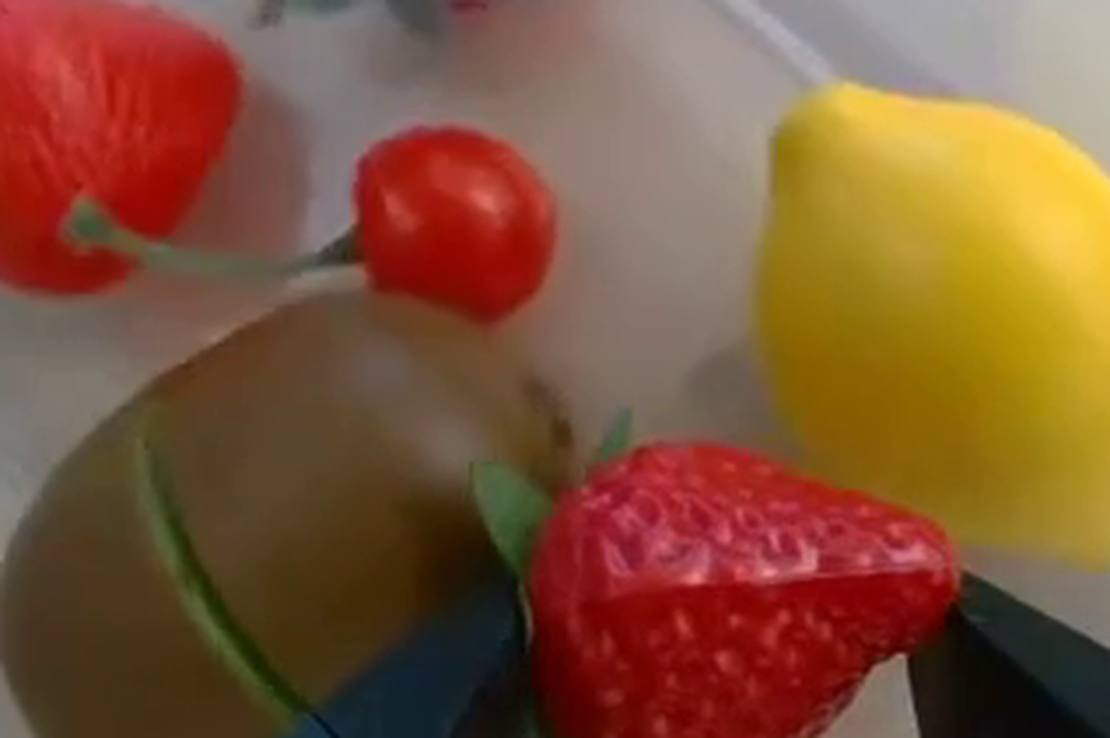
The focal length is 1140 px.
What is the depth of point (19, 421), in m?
0.163
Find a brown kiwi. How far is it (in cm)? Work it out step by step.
Position in the image: (334, 417)
Edge pixels: (21, 706), (496, 347)
Size in pixels = √((496 - 21)² + (706 - 347)²) = 595 px
Real size ≈ 6.2 cm
Depth = focal length · real size / size in pixels = 1140 · 6.2 / 595 = 11.9 cm
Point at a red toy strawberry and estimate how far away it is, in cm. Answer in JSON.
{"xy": [54, 89], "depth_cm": 13.4}
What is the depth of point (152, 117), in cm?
14.0
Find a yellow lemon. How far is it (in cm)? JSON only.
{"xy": [964, 281], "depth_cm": 11.5}
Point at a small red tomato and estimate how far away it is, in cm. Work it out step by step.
Position in the image: (449, 194)
Edge pixels: (355, 189), (550, 247)
Size in pixels = √((550 - 355)² + (247 - 189)²) = 203 px
Real size ≈ 2.5 cm
Depth = focal length · real size / size in pixels = 1140 · 2.5 / 203 = 14.0 cm
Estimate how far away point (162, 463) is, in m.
0.114
